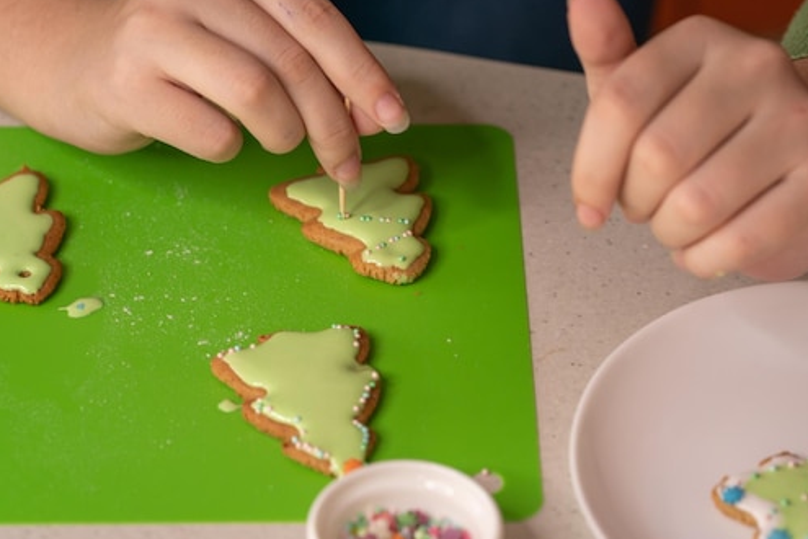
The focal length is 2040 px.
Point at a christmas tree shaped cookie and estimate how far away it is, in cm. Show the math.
Location: (309, 394)
Opposite edges: (232, 348), (372, 438)
Apparent size = √((372 − 232)² + (438 − 348)²) = 166 px
Actual size ≈ 6.0 cm
Distance = focal length × actual size / apparent size = 2040 × 6.0 / 166 = 73.7 cm
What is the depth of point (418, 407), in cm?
73.2
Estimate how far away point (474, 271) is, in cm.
79.6
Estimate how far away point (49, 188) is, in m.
0.84
